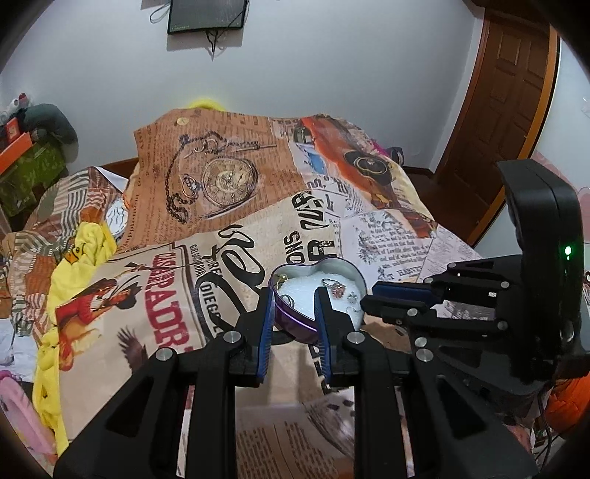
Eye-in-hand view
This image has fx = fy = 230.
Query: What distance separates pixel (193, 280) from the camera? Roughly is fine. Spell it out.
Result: Nine inches
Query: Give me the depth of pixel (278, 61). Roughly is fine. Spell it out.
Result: Forty inches
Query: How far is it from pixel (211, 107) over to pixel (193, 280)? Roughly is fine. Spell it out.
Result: Forty-eight inches
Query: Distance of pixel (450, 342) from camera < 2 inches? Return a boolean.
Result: False
